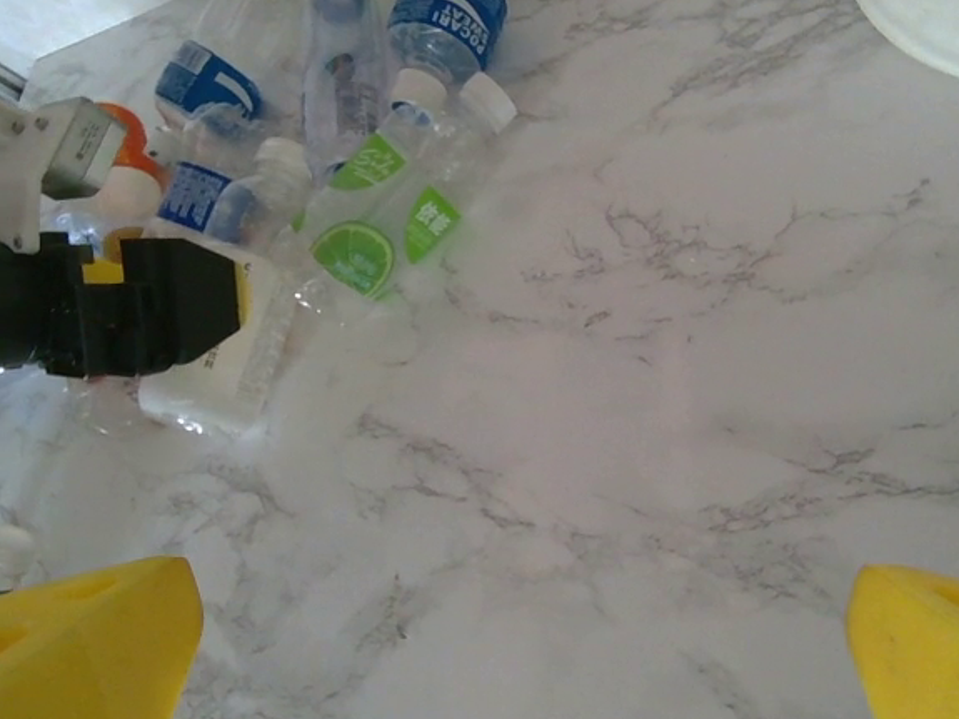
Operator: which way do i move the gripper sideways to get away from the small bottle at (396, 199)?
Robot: right
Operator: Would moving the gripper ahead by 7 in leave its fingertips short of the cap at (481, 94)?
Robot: Yes.
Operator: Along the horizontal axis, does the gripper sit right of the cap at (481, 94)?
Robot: Yes.
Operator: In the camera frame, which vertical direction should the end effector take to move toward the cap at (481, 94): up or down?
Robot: up
